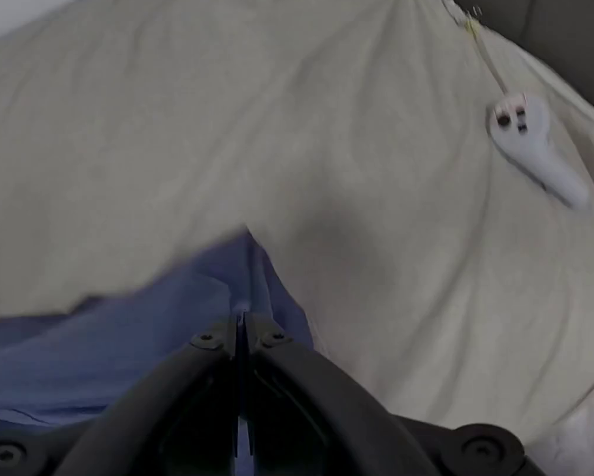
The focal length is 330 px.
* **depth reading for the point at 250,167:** 29.7 cm
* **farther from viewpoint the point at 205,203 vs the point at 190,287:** the point at 205,203
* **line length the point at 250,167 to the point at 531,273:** 26.3 cm
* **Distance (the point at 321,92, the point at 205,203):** 17.2 cm
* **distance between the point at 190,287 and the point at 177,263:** 3.5 cm
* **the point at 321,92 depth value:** 33.3 cm
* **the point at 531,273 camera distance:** 23.5 cm
